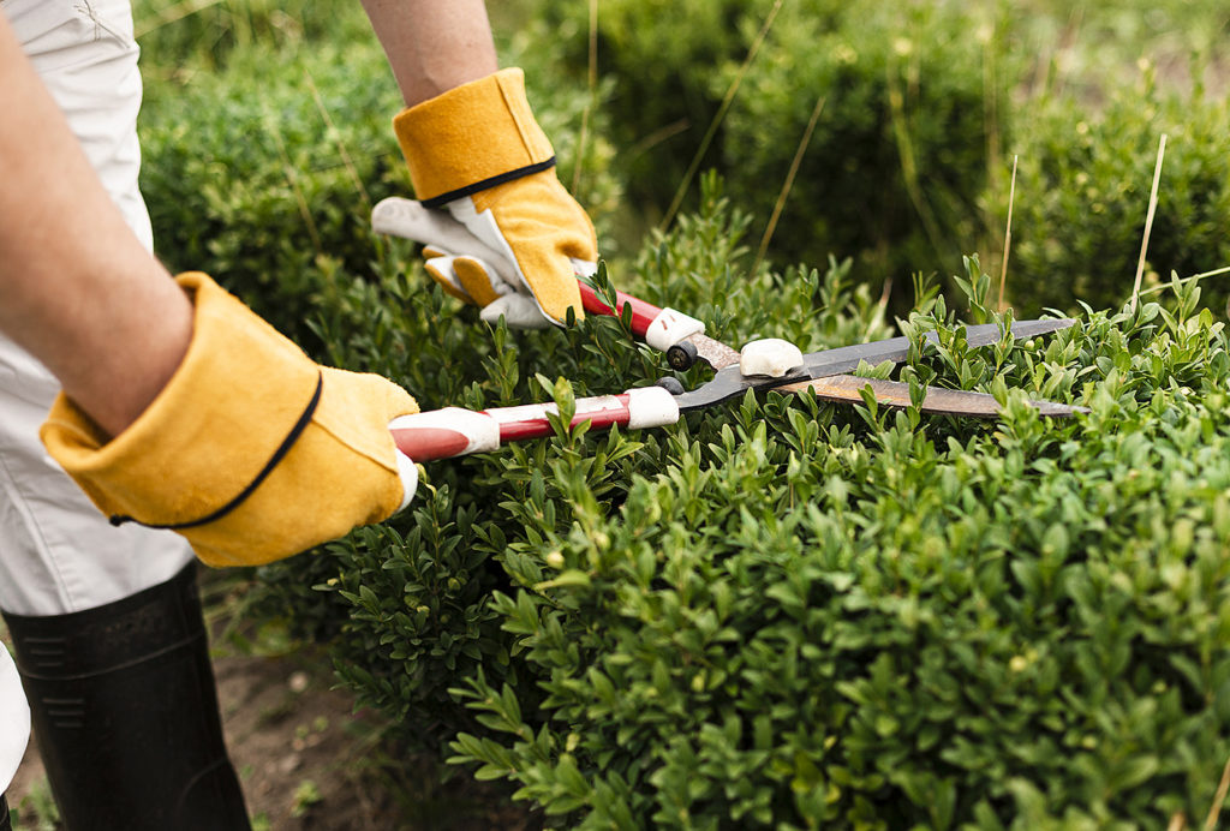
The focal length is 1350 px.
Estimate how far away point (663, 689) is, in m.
0.763
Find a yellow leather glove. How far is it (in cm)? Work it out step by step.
Position in the image: (244, 443)
Endpoints: (45, 438), (413, 465)
Span in pixels = √((413 − 45)² + (465 − 438)²) = 369 px
Real span ≈ 21.1 cm
Depth = focal length × real span / span in pixels = 1350 × 21.1 / 369 = 77.2 cm
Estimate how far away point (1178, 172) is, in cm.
128.6
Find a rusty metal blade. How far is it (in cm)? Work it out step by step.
Position in the image: (930, 400)
Endpoints: (777, 387), (1085, 412)
Span in pixels = √((1085 − 777)² + (412 − 387)²) = 309 px
Real span ≈ 20.2 cm
Depth = focal length × real span / span in pixels = 1350 × 20.2 / 309 = 88.3 cm
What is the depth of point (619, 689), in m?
0.793
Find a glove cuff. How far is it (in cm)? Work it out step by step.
Position in the image: (196, 418)
Endpoints: (90, 497), (297, 347)
Span in pixels = √((297 − 90)² + (497 − 347)²) = 256 px
Real span ≈ 14.3 cm
Depth = focal length × real span / span in pixels = 1350 × 14.3 / 256 = 75.4 cm
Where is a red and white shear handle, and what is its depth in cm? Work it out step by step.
Position in the image: (521, 422)
Endpoints: (394, 438), (676, 405)
Span in pixels = √((676 − 394)² + (438 − 405)²) = 284 px
Real span ≈ 18.6 cm
Depth = focal length × real span / span in pixels = 1350 × 18.6 / 284 = 88.4 cm
